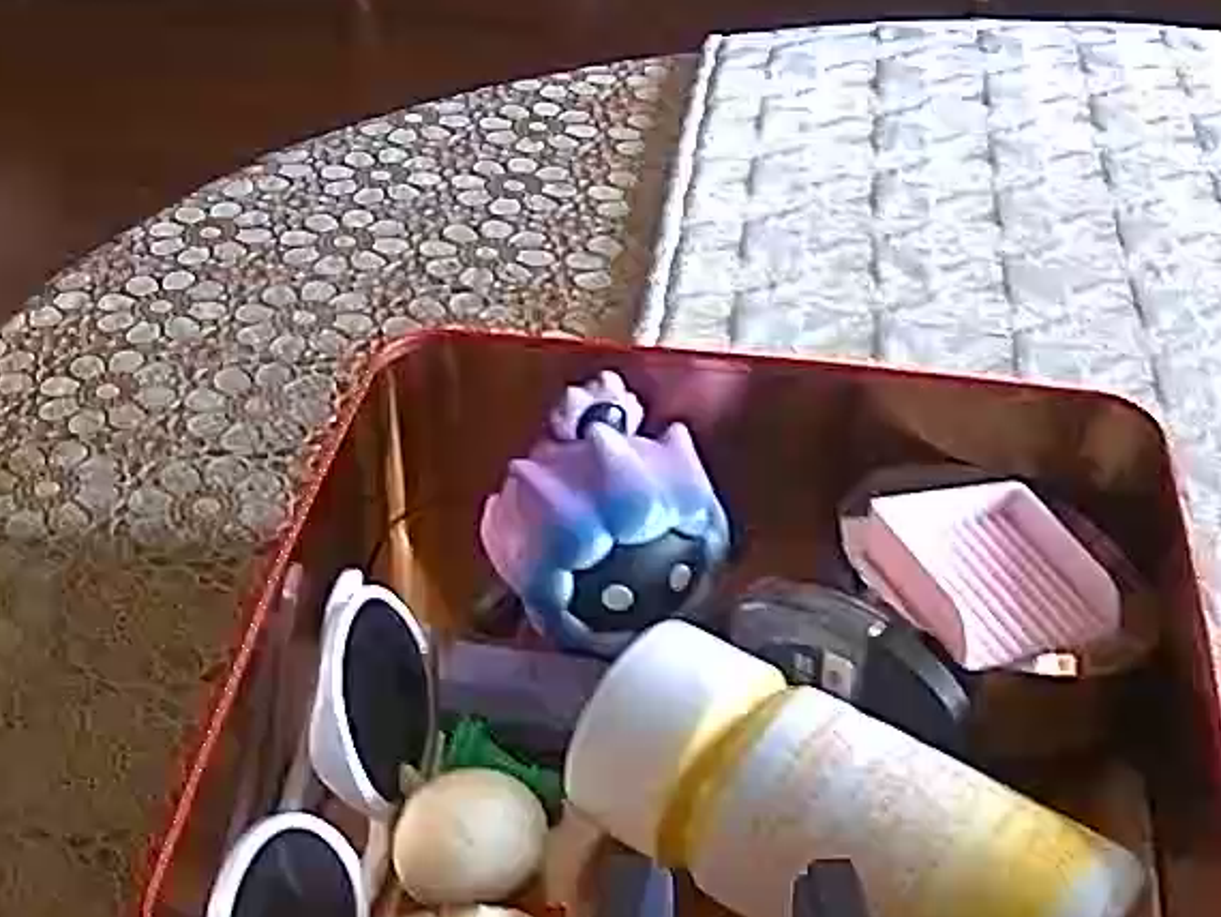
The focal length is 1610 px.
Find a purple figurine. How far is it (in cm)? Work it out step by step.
Location: (611, 523)
Endpoints: (531, 624), (686, 427)
Size in pixels = √((686 − 531)² + (624 − 427)²) = 251 px
Physical size ≈ 5.7 cm
Distance = focal length × physical size / size in pixels = 1610 × 5.7 / 251 = 36.6 cm
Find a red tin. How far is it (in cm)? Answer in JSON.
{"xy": [1204, 716], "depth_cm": 29.7}
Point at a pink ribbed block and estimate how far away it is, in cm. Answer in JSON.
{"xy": [975, 566], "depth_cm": 33.3}
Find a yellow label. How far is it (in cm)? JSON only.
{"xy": [857, 802], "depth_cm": 28.4}
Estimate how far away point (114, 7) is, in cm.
185.1
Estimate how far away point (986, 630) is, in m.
0.32
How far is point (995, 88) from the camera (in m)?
0.63
